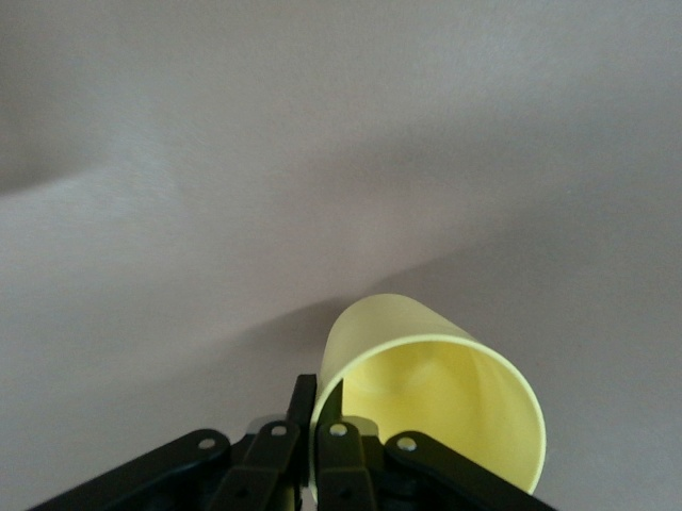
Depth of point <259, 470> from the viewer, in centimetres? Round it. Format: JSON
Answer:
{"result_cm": 9}
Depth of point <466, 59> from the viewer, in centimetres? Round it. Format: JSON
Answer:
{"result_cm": 21}
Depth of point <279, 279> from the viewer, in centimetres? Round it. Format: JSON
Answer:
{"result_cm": 23}
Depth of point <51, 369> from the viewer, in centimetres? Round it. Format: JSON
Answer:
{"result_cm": 22}
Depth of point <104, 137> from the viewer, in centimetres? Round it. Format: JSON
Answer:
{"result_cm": 20}
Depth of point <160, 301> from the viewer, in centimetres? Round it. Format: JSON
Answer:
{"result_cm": 22}
